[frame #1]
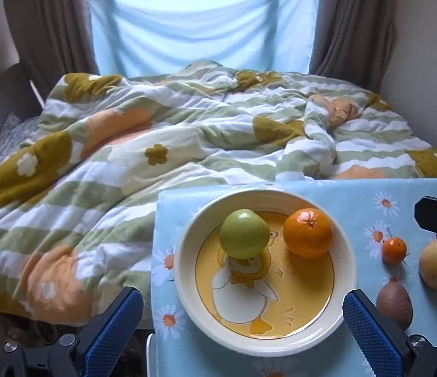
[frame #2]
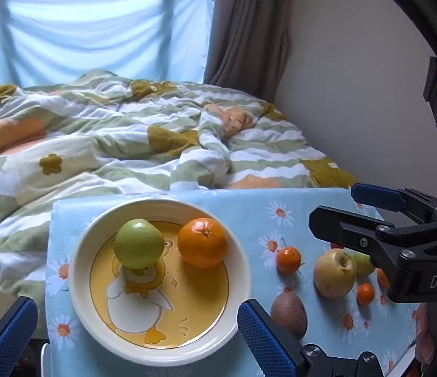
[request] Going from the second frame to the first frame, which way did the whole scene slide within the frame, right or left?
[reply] right
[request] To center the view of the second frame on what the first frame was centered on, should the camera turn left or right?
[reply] left
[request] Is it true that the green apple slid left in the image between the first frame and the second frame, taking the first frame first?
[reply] yes
